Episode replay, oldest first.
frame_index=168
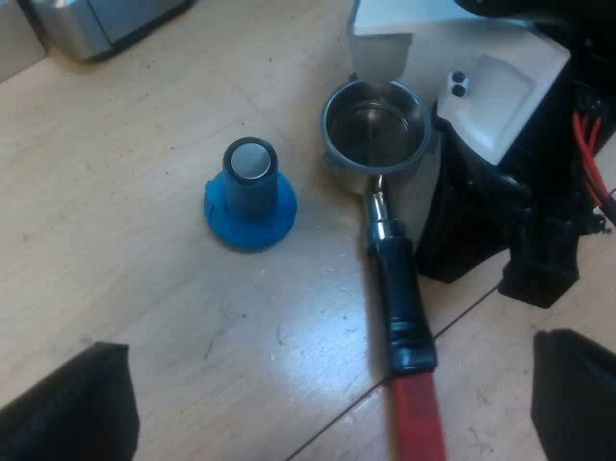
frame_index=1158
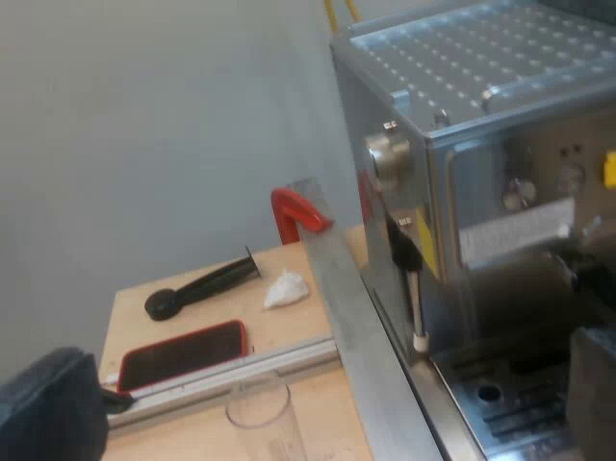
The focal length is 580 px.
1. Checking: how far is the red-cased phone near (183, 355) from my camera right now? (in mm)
667 mm
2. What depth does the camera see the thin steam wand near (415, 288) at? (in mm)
489 mm
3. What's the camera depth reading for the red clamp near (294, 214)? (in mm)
791 mm
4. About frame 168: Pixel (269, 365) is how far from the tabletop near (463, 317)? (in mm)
112 mm
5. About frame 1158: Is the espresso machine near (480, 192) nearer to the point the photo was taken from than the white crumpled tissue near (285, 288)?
yes
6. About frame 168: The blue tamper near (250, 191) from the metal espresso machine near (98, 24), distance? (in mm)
132 mm
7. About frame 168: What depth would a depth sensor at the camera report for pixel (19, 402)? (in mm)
92 mm
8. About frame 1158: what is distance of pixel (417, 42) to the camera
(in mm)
444 mm
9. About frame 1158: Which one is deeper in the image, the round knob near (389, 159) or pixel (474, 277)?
pixel (474, 277)
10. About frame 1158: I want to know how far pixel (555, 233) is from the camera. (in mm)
349 mm
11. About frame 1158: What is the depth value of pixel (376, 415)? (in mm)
499 mm
